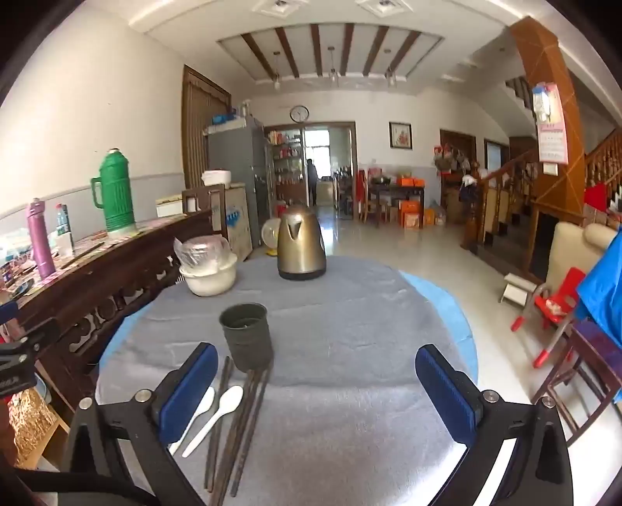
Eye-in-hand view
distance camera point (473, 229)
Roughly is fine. about 2.7m
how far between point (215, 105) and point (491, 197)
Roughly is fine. about 4.1m
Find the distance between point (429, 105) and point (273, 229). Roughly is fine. about 4.2m
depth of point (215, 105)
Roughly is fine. about 2.7m
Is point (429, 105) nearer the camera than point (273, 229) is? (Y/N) N
